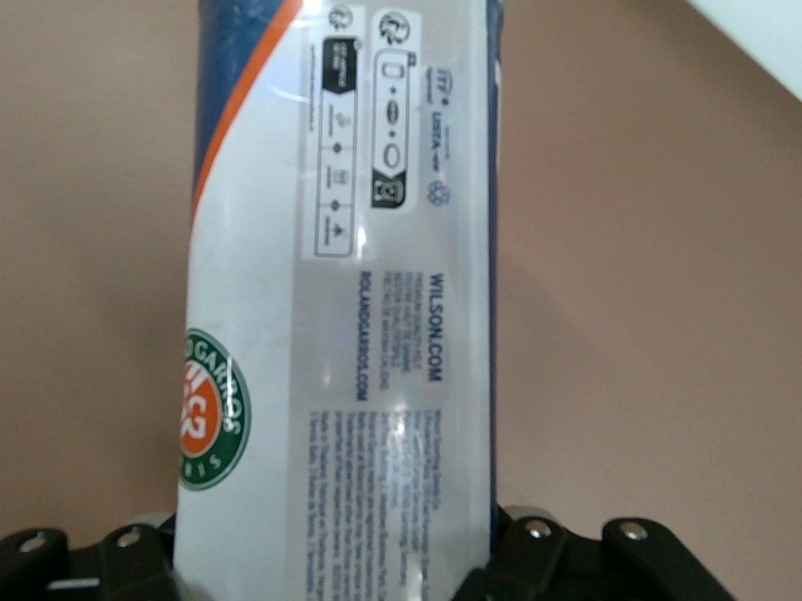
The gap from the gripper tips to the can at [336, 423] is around 0.08 m.
